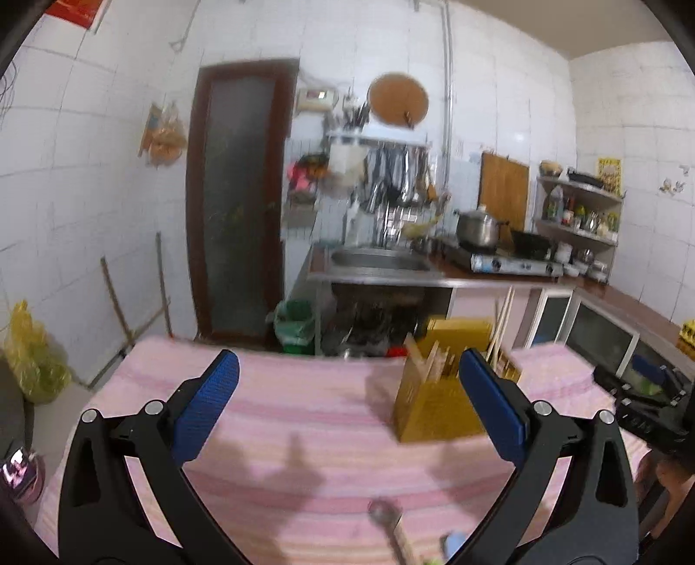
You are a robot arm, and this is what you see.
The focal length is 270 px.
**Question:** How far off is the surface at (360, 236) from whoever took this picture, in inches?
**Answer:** 60.2in

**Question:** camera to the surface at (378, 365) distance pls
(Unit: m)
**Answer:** 0.493m

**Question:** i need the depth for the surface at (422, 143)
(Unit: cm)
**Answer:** 135.9cm

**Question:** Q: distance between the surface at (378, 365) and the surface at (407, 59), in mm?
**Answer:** 1719mm

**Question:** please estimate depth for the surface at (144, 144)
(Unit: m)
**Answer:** 1.100m

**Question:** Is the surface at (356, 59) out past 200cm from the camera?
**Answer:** no

